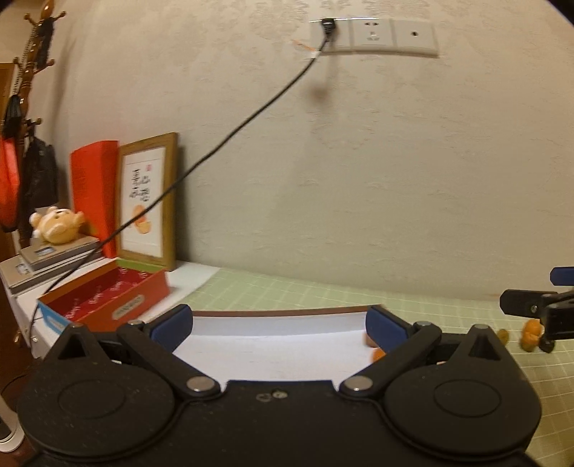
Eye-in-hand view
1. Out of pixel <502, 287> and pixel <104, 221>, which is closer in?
pixel <502, 287>
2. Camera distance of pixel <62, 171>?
92.7 cm
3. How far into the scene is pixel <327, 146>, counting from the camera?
50.5 cm
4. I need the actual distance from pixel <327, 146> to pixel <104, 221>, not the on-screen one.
66.9 cm
